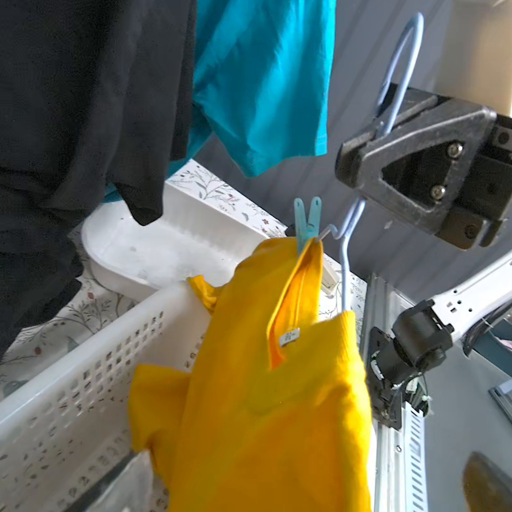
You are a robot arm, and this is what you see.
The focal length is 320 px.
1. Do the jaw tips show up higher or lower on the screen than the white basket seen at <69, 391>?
lower
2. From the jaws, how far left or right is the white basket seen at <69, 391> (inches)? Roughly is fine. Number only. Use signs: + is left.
7
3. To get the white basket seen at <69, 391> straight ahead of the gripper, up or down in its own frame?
down
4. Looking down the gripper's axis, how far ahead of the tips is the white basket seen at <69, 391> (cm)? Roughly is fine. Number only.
12
